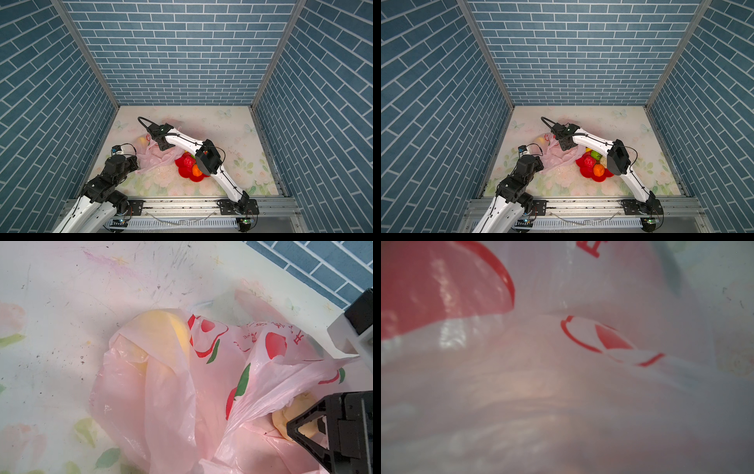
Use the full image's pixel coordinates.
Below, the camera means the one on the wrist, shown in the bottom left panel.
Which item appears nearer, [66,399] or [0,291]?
[66,399]

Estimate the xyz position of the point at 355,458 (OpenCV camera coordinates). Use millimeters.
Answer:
(119, 66, 133)

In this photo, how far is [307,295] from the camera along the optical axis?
54.9cm

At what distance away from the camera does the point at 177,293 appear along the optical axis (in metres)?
0.370

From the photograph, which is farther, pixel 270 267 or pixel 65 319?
pixel 270 267

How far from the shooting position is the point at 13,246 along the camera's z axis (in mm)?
299

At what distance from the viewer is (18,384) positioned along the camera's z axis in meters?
0.217

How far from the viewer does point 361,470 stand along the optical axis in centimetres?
12.8

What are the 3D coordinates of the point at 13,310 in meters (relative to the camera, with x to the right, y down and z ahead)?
(-0.192, -0.047, 0.256)

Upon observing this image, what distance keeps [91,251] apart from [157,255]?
0.347 feet

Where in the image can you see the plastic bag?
(170,417)

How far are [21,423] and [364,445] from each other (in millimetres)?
287

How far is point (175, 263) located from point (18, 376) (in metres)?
0.292

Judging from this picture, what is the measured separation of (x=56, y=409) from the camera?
8.51 inches

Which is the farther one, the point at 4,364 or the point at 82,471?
the point at 4,364

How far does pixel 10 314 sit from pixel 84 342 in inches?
3.03

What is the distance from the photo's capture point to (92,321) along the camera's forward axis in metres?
0.284

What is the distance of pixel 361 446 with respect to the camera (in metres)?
0.131

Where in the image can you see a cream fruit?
[290, 413]
